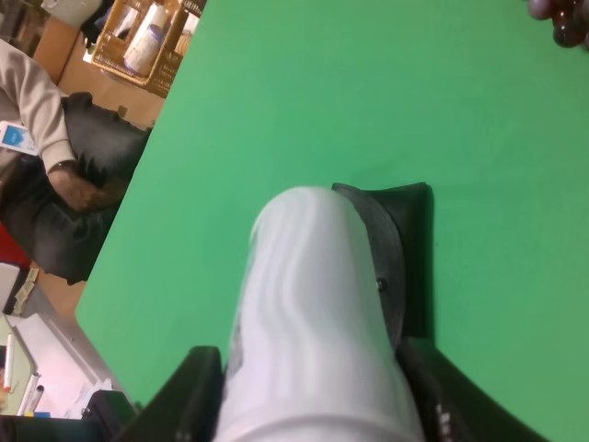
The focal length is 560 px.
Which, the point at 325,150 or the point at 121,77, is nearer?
the point at 325,150

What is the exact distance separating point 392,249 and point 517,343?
10.4 cm

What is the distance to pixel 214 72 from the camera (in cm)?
67.6

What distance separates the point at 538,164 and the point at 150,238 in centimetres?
45.5

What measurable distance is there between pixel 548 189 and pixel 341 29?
26.9 centimetres

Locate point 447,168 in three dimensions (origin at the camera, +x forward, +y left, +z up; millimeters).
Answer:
(410, -110, 39)

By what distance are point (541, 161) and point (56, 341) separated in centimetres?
158.2

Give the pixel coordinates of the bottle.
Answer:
(308, 314)

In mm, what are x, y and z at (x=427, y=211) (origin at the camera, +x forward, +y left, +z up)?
(410, -96, 8)

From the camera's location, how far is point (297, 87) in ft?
1.83

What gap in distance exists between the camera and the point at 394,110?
46.2cm

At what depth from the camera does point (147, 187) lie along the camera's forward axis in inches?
27.88

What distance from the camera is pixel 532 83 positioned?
384 mm

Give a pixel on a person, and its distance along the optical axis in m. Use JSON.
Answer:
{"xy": [55, 174], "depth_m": 1.220}

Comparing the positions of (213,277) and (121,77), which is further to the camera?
(121,77)

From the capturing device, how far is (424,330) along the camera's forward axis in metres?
0.38

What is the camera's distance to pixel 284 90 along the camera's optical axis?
57.2 centimetres

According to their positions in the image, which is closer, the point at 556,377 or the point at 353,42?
the point at 556,377

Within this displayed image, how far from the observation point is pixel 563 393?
1.035ft
